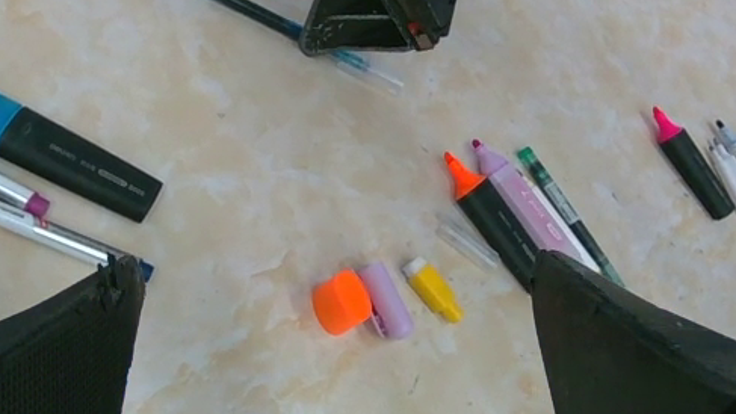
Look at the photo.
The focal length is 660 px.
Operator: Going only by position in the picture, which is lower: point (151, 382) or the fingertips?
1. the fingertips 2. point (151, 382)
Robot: 2.
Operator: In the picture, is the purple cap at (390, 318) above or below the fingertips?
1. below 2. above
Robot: 1.
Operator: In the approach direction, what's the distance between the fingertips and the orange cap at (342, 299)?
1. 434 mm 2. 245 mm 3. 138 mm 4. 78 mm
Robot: 4.
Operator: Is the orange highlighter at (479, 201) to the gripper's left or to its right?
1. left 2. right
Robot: 2.
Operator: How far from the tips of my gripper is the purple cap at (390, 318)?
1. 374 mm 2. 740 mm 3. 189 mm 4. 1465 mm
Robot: 3.
